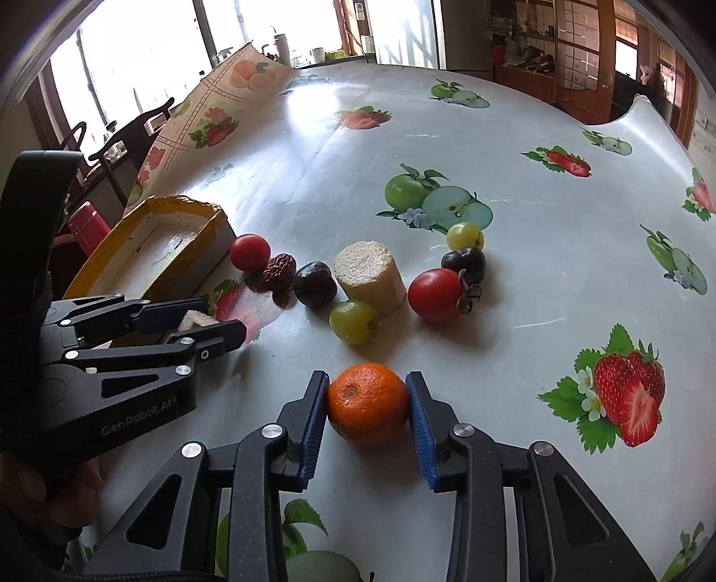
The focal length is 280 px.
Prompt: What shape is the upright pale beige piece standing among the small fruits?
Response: It is a short, thick cylinder.

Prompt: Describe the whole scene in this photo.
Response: Two black grippers reach over a table, and the one in front holds a small orange citrus fruit between its jaws. Behind it is a cluster of small red, green and dark fruits around a pale chunk, with an open box to the left. The table is in a room with bright windows and a wooden-framed glass door in the background.

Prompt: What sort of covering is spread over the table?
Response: The table has a shiny, pale tablecloth printed with fruit and leaves.

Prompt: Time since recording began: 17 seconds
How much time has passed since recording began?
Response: 17 seconds

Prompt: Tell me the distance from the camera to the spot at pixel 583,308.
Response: Approximately 0.131 m.

